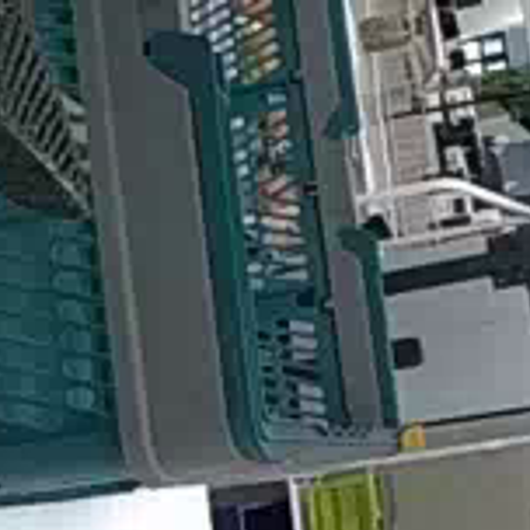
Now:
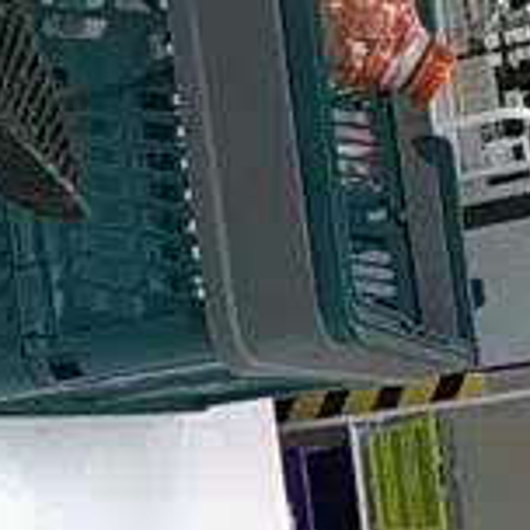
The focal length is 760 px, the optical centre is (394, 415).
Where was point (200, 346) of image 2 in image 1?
[115, 462]
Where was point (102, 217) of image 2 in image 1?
[24, 332]
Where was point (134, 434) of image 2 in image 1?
[58, 518]
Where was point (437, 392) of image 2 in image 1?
hidden
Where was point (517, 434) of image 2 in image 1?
[456, 488]
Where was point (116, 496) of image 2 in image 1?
out of view
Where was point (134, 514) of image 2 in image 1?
out of view
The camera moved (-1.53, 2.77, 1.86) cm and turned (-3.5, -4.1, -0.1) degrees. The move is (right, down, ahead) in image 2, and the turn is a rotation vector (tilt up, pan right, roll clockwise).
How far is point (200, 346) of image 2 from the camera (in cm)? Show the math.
In image 1: (115, 462)
Lens distortion: small
Corrected for the turn = (115, 462) rotated by (3.5, 4.1, 0.1) degrees = (176, 415)
Shift in y = 415 - 346 = 69 px
Pixels from centre = 415 - 415 = 0 px
Depth = (focal length * move down - pixels from centre * move ahead) / shift = (760 * 2.77 - 0 * 1.86) / 69 = (2105.2 - 0) / 69 = 2105.2 / 69 = 30.5 cm
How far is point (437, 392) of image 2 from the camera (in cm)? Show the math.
In image 1: hidden, so can't triangulate
Depth: about 237.8 cm
